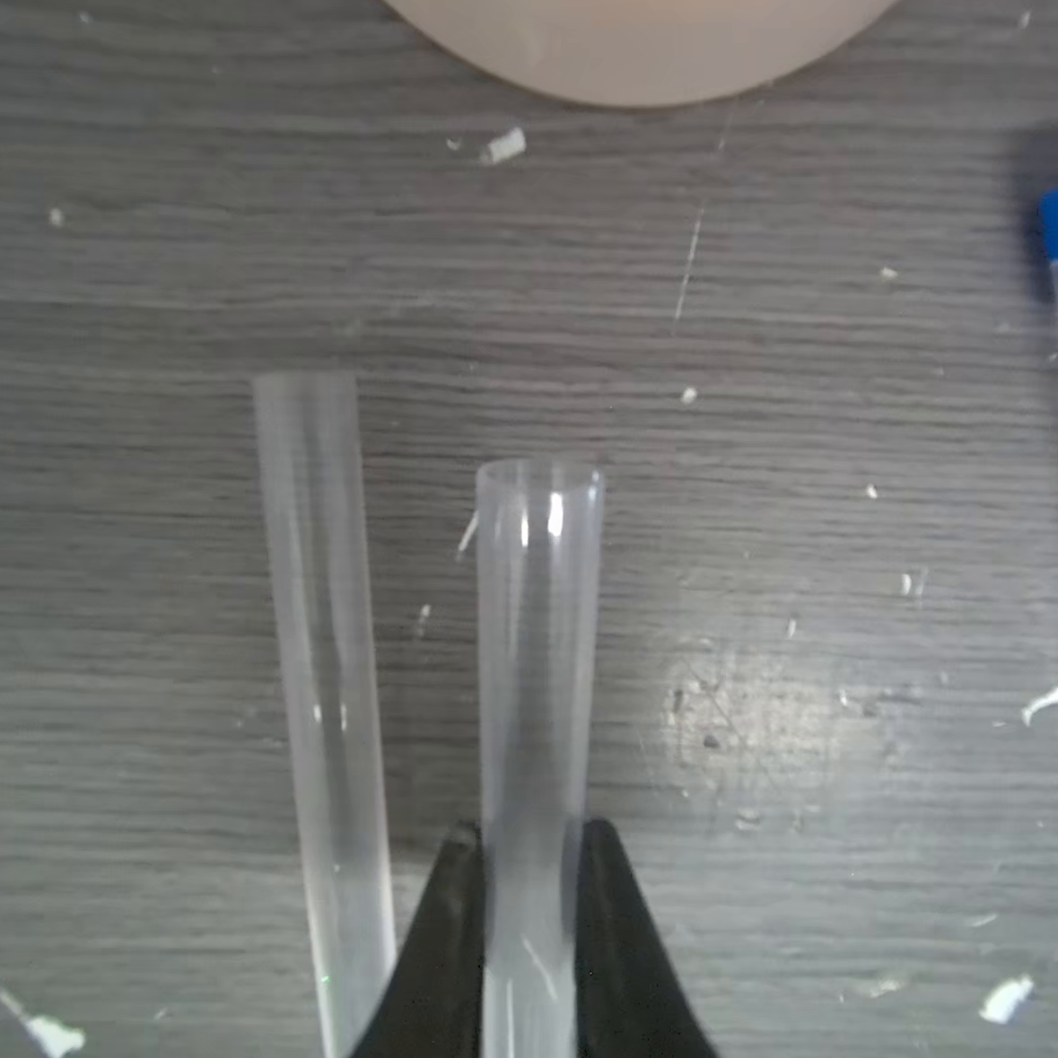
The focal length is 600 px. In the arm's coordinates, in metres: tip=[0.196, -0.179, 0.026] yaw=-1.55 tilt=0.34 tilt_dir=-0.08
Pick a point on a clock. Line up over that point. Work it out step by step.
Clock: at (639, 46)
Spot straight below the gripper: (509, 800)
Error right in the picture ~ 0.020 m
Error up in the picture ~ 0.118 m
Picture right, in the arm's axes = (cos(yaw), sin(yaw)) = (cos(-1.55), sin(-1.55)) = (0.021, -1.000)
Picture up, in the arm's axes = (-sin(yaw), cos(yaw)) = (1.000, 0.021)
Move = error right * picture right + error up * picture up = 0.020 * (0.021, -1.000) + 0.118 * (1.000, 0.021) = (0.118, -0.018) m
New position = tip + move = (0.196, -0.179) + (0.118, -0.018) = (0.314, -0.197) m
Distance to move = sqrt(0.118**2 + (-0.018)**2) = 0.119 m
Lined up to begin with (within 0.02 m)? 0.119 >= 0.02, so no
